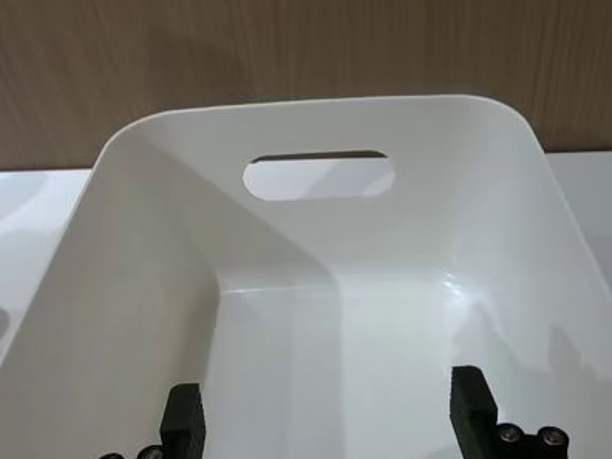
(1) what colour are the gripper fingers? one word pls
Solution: Black
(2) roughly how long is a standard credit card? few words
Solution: about 8.6 cm
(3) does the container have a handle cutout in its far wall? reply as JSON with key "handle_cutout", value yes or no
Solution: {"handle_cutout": "yes"}
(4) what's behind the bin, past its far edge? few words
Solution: a wood-grain panel
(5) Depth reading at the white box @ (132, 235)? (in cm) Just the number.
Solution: 30
